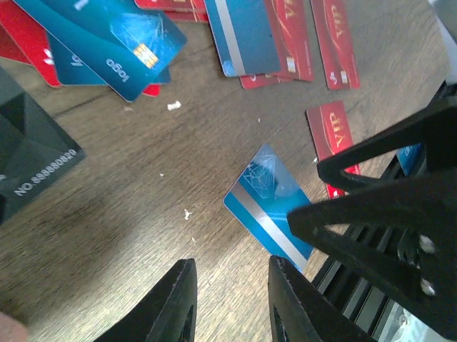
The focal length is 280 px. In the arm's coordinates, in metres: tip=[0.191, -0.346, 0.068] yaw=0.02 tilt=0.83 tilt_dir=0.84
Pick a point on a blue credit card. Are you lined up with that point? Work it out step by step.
Blue credit card: pixel (265, 192)
Where the gripper would land if lowered straight down: (163, 254)
Gap right in the picture ≈ 0.071 m
Gap up in the picture ≈ 0.034 m
Picture right, in the arm's axes = (cos(yaw), sin(yaw)) = (cos(0.02), sin(0.02)) = (1.000, 0.020)
Picture up, in the arm's axes = (-sin(yaw), cos(yaw)) = (-0.020, 1.000)
Move = gap right × picture right + gap up × picture up = 0.071 × (1.000, 0.020) + 0.034 × (-0.020, 1.000) = (0.070, 0.035) m
New position = tip + move = (0.191, -0.346) + (0.070, 0.035) = (0.261, -0.311) m
Distance to move = √(0.070² + 0.035²) = 0.078 m
Lined up (within 0.02 m)? 0.078 ≥ 0.02, so no
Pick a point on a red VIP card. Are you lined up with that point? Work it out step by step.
Red VIP card: pixel (329, 12)
Where the gripper would land if lowered straight down: (163, 254)
Gap right in the picture ≈ 0.149 m
Gap up in the picture ≈ 0.199 m
Picture right, in the arm's axes = (cos(yaw), sin(yaw)) = (cos(0.02), sin(0.02)) = (1.000, 0.020)
Picture up, in the arm's axes = (-sin(yaw), cos(yaw)) = (-0.020, 1.000)
Move = gap right × picture right + gap up × picture up = 0.149 × (1.000, 0.020) + 0.199 × (-0.020, 1.000) = (0.145, 0.202) m
New position = tip + move = (0.191, -0.346) + (0.145, 0.202) = (0.336, -0.144) m
Distance to move = √(0.145² + 0.202²) = 0.249 m
Lined up (within 0.02 m)? 0.249 ≥ 0.02, so no
